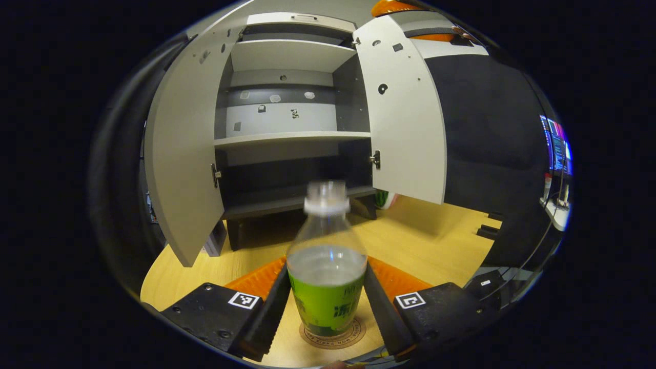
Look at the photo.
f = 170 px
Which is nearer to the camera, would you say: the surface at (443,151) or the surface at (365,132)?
It looks like the surface at (443,151) is nearer.
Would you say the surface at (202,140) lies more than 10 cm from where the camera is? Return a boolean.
true
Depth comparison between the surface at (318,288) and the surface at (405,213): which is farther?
The surface at (405,213) is deeper.
